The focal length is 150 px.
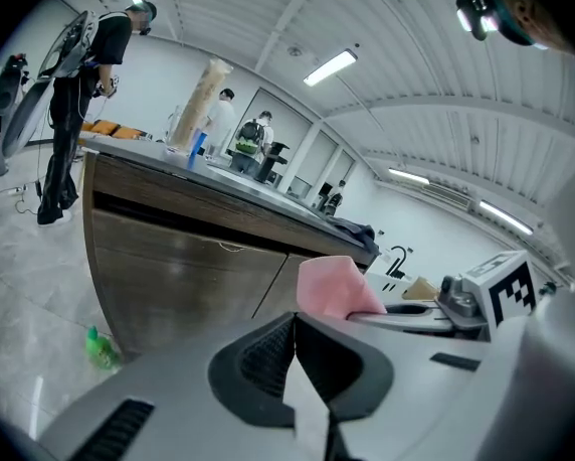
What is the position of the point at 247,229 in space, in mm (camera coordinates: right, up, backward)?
(-69, 1, -259)

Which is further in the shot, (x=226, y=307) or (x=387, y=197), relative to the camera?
(x=387, y=197)

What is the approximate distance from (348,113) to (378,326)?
3.73 meters

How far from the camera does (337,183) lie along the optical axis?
14.938 ft

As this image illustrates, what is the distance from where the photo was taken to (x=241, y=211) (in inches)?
9.52

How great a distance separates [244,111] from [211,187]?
3821 mm

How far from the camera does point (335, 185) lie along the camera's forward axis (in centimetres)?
455.2

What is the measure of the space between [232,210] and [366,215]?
19.274ft

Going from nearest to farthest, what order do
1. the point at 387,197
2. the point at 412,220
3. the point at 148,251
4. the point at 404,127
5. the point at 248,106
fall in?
the point at 148,251 < the point at 404,127 < the point at 248,106 < the point at 412,220 < the point at 387,197

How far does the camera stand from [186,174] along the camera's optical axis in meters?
0.18

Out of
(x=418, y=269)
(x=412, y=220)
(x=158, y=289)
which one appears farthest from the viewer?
(x=412, y=220)

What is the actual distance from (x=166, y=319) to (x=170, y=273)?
15.2cm

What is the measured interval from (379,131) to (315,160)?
1.81 m

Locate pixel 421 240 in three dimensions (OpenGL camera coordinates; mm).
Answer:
(3822, -219, -3490)

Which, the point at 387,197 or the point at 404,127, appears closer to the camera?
the point at 404,127

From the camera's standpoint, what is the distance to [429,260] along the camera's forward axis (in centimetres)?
317.6

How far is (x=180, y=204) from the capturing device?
0.20 metres

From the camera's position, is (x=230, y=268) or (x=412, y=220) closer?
(x=230, y=268)

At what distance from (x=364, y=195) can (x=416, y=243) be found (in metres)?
2.32

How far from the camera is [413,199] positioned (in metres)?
3.90

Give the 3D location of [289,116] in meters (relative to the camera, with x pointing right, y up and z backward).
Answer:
(0.028, 2.790, -3.264)

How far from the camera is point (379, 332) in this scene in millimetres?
61

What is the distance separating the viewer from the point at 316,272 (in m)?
0.15
